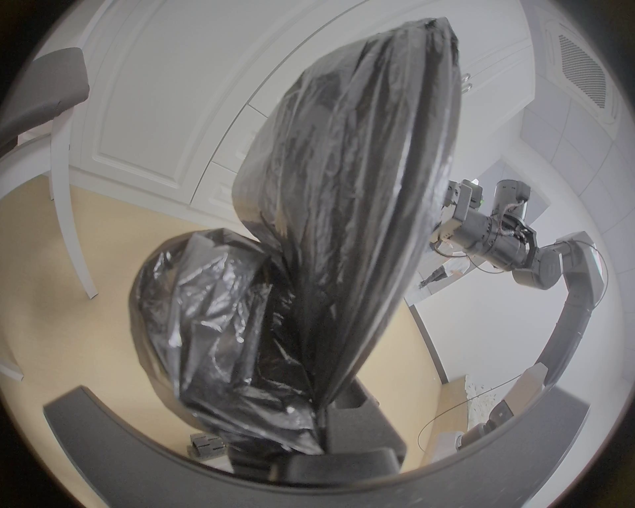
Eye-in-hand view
Is it the spot at 205,184 or the spot at 168,160 that's farther from the camera? Tell me briefly.
The spot at 205,184 is further.

Order the spot at 218,218 and the spot at 179,170 by distance to the camera: which is closest? Tell me briefly.
I'd say the spot at 179,170.

Would you say the spot at 218,217 lies more than 0.3 m from where the camera is?
yes

What's the z-distance of the spot at 200,158 from the camera? I need it in metres. Tell me briefly.
That's 0.377 m.

